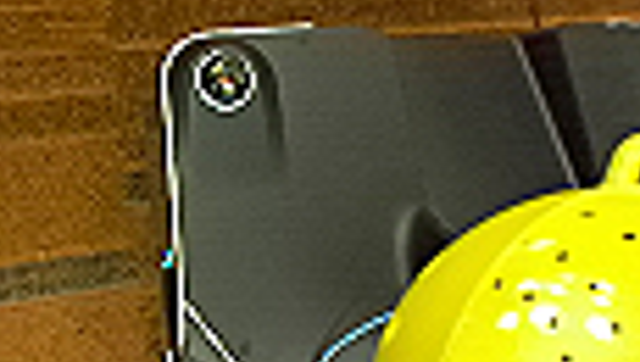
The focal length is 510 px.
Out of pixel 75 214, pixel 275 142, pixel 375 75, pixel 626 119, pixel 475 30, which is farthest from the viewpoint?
pixel 475 30

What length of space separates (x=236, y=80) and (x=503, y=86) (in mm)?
309

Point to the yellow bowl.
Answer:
(570,320)

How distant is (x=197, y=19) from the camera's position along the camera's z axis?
0.756 meters

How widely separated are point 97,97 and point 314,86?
378mm

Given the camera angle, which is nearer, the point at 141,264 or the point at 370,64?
the point at 370,64

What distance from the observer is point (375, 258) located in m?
0.459

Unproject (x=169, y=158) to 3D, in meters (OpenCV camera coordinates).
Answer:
(-0.133, -0.020, 0.437)

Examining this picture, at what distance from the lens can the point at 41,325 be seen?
633 mm

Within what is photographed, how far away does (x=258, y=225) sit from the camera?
0.443 metres

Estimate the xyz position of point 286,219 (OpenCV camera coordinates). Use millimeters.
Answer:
(-30, 35, 449)

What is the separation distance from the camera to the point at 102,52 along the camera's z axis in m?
0.710

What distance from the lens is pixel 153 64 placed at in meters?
0.725

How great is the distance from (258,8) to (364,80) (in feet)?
1.171

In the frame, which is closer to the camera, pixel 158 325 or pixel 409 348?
pixel 409 348

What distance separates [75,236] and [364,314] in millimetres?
434

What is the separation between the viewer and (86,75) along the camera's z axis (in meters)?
0.699

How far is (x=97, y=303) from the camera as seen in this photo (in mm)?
654
